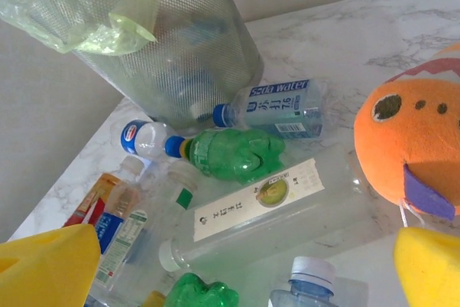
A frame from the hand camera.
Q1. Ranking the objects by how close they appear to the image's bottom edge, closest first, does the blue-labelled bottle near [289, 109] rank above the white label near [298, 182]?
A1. No

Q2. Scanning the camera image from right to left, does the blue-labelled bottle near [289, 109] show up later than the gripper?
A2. No

